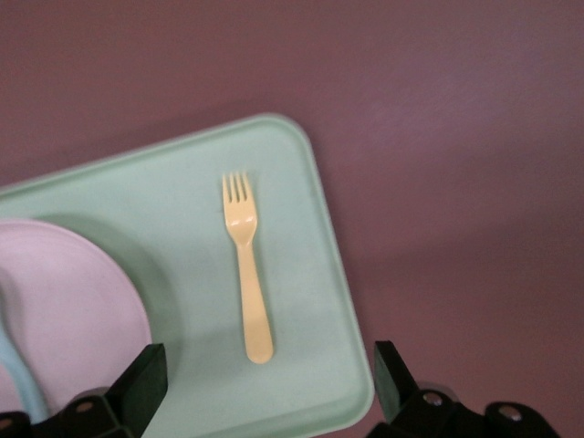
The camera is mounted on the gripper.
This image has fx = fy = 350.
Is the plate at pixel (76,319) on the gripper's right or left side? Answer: left
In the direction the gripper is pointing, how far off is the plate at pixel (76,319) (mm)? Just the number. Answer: 119
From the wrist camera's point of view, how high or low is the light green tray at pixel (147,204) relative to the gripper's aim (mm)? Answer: up 58
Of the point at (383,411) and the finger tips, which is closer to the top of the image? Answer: the finger tips
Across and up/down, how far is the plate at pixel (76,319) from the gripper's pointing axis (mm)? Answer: left 165, then down 35
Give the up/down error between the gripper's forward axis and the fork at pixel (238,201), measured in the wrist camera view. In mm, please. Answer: up 61
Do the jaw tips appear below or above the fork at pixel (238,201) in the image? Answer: below
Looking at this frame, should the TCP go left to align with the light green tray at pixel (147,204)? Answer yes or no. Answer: yes
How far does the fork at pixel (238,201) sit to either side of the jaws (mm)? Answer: left 32
